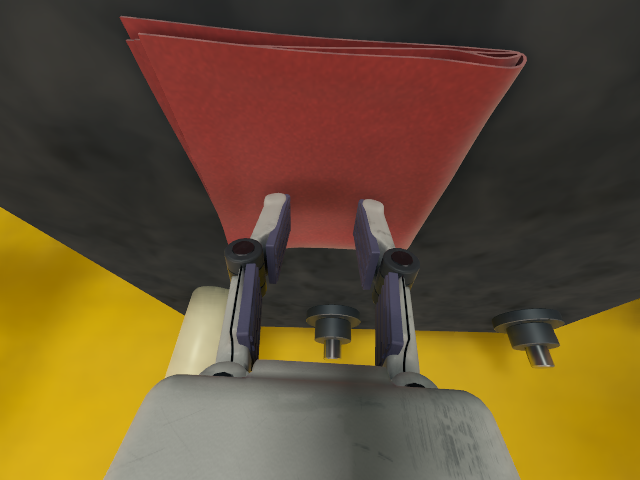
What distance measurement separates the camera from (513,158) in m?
0.141

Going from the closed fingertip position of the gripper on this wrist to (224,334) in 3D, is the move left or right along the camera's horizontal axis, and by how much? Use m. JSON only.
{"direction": "left", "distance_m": 0.032}

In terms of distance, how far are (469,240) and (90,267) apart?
0.769 meters

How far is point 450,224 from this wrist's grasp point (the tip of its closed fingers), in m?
0.111

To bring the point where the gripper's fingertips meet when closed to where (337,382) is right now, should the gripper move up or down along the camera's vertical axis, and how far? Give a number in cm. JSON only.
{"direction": "down", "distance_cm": 3.6}

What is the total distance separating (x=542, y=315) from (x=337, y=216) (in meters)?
0.326

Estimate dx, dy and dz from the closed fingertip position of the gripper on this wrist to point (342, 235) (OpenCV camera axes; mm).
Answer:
(16, 2, 65)

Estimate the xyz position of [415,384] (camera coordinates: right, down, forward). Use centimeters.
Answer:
(2.4, 3.6, 6.5)

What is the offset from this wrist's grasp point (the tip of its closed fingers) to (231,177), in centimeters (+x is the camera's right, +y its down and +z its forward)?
(-5.5, -3.2, 1.8)

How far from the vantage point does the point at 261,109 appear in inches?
4.68

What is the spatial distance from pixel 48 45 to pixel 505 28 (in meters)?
0.178

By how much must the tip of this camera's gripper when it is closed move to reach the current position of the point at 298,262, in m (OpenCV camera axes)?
(-0.023, 0.027, 0.117)

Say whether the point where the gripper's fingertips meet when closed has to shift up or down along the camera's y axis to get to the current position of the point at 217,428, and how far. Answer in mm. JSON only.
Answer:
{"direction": "down", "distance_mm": 39}

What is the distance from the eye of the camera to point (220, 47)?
0.315 feet

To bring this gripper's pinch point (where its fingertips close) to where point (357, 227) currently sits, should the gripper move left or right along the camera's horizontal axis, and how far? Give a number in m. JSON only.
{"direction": "right", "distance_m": 0.019}

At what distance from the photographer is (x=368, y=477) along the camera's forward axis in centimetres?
4.2

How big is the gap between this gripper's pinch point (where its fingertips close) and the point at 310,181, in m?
0.037

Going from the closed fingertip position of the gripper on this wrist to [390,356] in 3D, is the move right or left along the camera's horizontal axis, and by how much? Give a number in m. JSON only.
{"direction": "right", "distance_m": 0.020}

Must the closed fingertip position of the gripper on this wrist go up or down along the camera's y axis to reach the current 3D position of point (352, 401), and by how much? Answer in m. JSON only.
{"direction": "down", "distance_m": 0.037}

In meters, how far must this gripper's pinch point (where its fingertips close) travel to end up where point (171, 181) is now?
0.107
